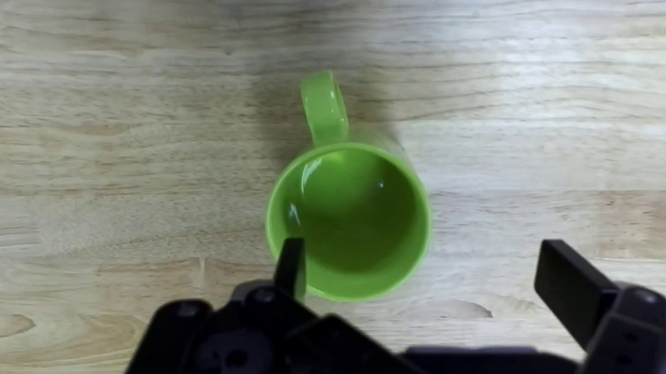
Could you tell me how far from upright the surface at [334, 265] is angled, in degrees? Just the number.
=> 3
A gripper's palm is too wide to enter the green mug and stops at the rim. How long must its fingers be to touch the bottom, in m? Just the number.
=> 0.091
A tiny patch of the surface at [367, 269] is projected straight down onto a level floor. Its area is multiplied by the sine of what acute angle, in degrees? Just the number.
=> 5
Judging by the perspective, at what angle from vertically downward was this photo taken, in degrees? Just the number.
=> 15
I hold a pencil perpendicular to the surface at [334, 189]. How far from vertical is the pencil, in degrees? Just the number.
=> 3
